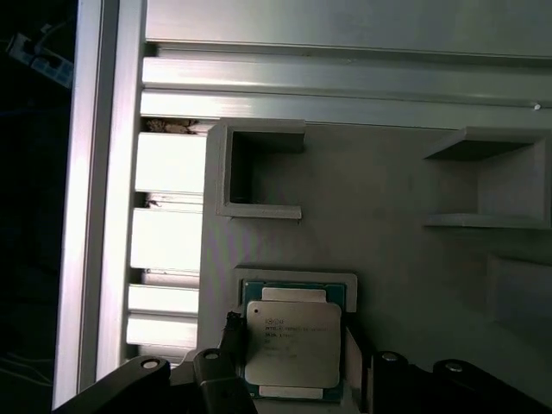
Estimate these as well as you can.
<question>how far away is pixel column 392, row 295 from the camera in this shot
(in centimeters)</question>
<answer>16.6 centimeters</answer>
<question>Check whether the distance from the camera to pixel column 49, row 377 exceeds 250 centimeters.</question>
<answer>no</answer>
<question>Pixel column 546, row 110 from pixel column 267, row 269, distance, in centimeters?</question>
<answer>16.2 centimeters</answer>
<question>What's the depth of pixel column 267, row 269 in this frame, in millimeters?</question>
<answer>167 millimeters</answer>
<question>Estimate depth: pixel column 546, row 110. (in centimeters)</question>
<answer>17.1 centimeters</answer>
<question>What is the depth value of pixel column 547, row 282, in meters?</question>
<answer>0.130 meters</answer>
